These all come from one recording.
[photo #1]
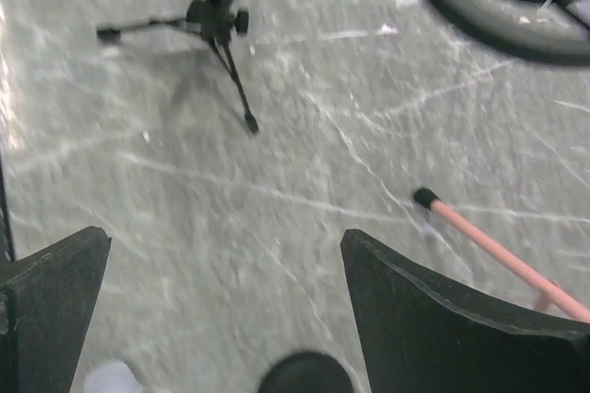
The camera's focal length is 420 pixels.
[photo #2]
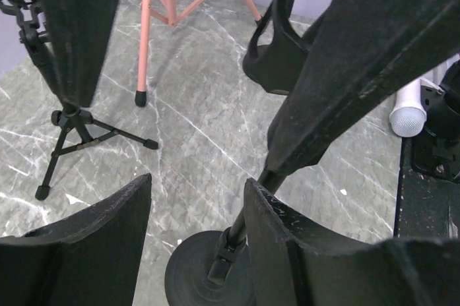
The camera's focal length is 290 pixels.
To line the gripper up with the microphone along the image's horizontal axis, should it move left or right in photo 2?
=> Right
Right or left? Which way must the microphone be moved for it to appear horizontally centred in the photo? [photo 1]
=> Right
